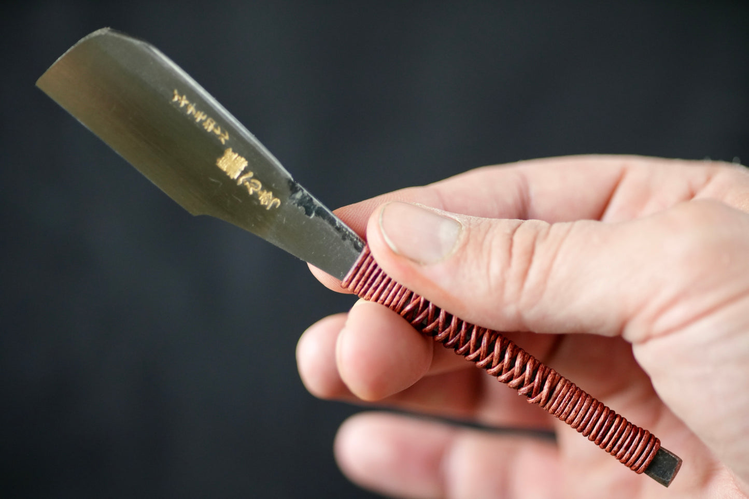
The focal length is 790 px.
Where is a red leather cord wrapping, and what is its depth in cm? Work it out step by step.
Location: (508, 366)
Edge pixels: (353, 267), (652, 456)
Size in pixels = √((652 − 353)² + (456 − 267)²) = 354 px
Physical size ≈ 7.6 cm
Distance from the camera = focal length × physical size ÷ size in pixels = 790 × 7.6 ÷ 354 = 17.0 cm
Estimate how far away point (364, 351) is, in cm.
18.2
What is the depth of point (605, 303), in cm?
15.9
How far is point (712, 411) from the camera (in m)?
0.161
